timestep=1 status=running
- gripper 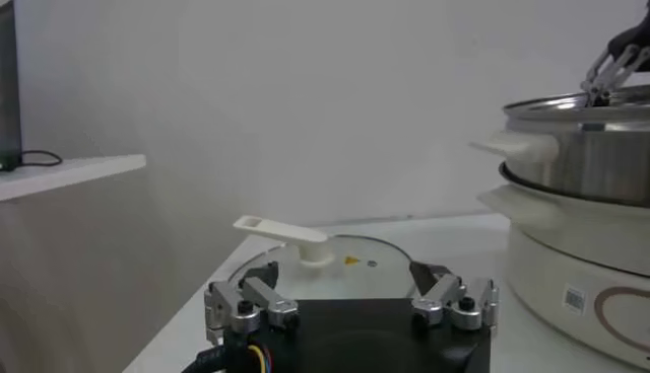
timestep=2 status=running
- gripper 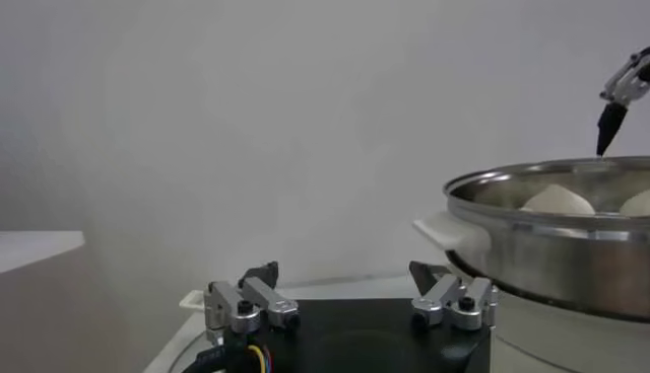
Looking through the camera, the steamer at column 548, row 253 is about 9.6 inches away.
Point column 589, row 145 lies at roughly 24.4 inches from the camera.
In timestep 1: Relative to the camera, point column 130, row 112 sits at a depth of 27.6 inches.
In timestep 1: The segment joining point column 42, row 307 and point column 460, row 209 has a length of 43.5 inches.
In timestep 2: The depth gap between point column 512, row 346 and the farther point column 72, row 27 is 12.6 inches.
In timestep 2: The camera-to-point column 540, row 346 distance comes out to 10.5 inches.
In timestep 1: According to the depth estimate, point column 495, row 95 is 23.7 inches from the camera.
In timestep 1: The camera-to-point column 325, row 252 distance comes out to 19.1 inches.
